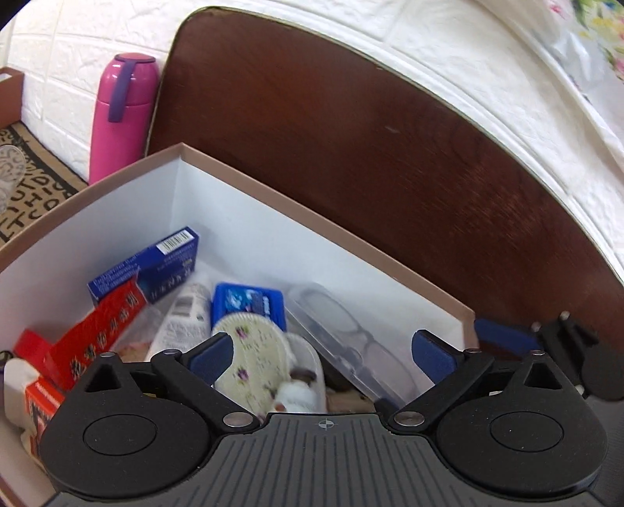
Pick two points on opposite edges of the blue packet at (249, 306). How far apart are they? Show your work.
Actual size ≈ 6.0 cm
Edges: (211, 305), (284, 308)
Apparent size = √((284 − 211)² + (308 − 305)²) = 73 px
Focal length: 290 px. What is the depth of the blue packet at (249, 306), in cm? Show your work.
Depth = focal length × actual size / apparent size = 290 × 6.0 / 73 = 23.8 cm
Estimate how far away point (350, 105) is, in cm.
18.9
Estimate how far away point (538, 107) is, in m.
0.159
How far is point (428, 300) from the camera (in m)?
0.241
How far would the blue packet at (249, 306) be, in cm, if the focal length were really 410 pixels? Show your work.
Depth = focal length × actual size / apparent size = 410 × 6.0 / 73 = 33.7 cm
